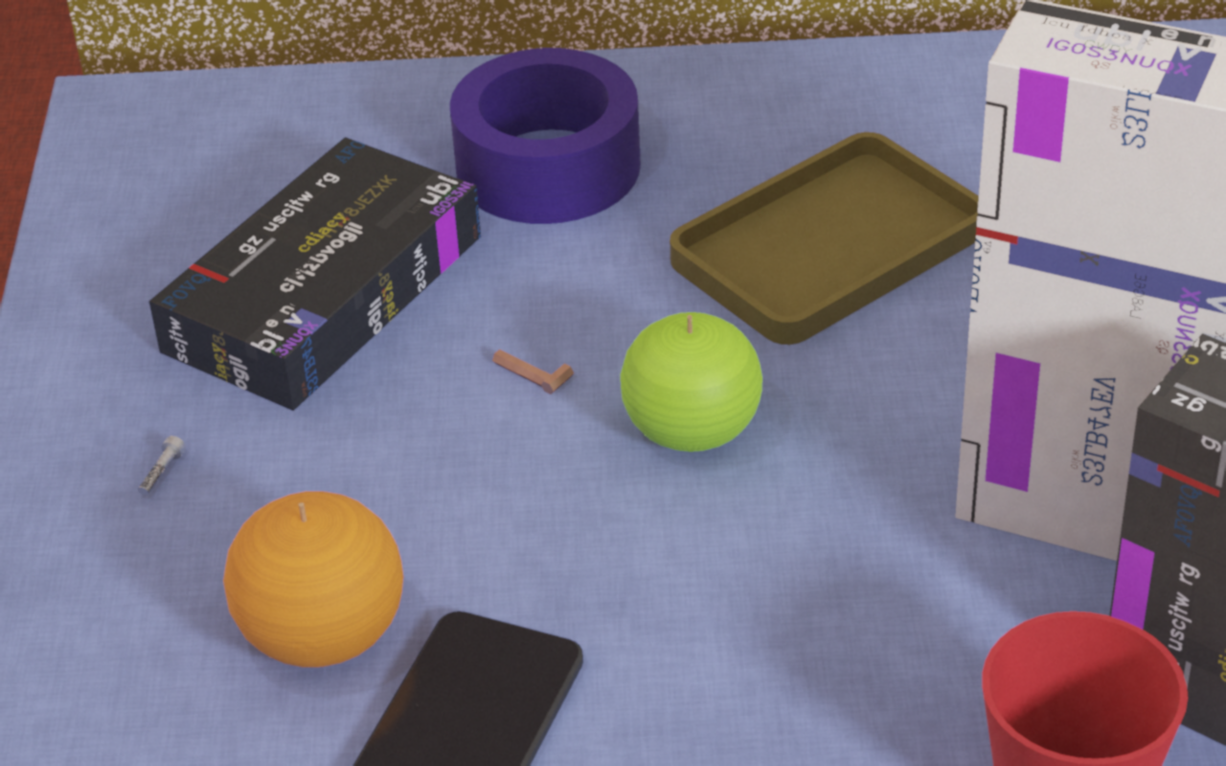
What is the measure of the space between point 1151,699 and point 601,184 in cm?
49.7

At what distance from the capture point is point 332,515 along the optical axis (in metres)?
1.150

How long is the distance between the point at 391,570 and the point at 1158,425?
14.11 inches

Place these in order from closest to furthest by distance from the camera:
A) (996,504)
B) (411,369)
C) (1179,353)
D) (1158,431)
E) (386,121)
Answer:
1. (1158,431)
2. (1179,353)
3. (996,504)
4. (411,369)
5. (386,121)

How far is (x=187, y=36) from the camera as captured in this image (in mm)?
1681

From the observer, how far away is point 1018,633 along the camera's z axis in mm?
1070

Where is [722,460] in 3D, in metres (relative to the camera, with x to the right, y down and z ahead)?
(0.056, 0.040, 1.278)

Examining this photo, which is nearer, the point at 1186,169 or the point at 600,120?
the point at 1186,169

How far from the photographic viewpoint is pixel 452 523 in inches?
49.27

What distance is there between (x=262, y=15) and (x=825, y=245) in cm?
47.7

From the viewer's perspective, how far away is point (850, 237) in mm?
1407

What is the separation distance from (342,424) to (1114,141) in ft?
1.490

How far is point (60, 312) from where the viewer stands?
1389 millimetres

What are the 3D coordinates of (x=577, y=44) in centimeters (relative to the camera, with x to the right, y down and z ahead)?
(-2.5, -23.1, 169.5)

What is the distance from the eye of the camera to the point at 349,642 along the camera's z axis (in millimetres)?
1147

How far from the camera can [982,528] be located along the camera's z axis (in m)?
1.234

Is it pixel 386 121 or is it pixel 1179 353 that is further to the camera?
pixel 386 121
